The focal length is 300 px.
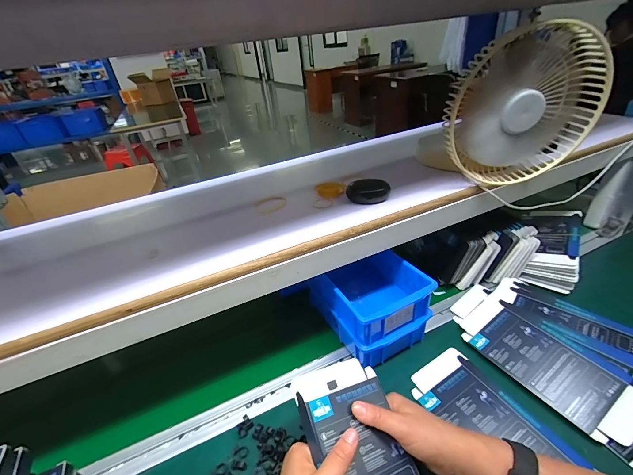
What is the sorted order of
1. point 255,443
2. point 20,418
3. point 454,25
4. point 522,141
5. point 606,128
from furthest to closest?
point 454,25 → point 606,128 → point 20,418 → point 522,141 → point 255,443

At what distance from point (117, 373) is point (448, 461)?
71.0cm

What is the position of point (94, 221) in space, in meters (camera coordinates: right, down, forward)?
(-0.427, -0.030, 0.577)

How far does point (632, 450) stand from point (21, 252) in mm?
905

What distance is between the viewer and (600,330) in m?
0.464

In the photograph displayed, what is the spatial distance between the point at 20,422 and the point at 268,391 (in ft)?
1.709

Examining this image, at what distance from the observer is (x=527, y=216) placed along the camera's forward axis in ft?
2.395

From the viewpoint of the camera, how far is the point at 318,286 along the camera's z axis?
0.526 m

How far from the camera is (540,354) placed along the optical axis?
44.6cm

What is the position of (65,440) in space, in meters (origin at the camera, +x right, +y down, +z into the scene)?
(-0.516, 0.417, 0.617)

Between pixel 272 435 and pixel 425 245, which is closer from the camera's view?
pixel 272 435

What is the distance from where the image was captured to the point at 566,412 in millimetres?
387

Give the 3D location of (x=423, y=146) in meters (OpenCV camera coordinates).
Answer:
(0.198, -0.169, 0.557)

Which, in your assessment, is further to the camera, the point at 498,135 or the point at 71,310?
the point at 71,310

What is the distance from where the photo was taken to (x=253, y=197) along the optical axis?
0.707 m

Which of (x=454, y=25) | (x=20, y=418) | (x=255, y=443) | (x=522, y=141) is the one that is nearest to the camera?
(x=255, y=443)

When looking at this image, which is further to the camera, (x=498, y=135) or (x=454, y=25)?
(x=454, y=25)

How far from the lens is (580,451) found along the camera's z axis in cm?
35.8

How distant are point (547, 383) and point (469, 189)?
29.3 centimetres

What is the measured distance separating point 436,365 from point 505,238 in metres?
0.270

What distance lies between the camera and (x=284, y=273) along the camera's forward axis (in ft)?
1.250

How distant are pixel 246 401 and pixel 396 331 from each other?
0.252 meters

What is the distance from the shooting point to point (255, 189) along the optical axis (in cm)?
70.2
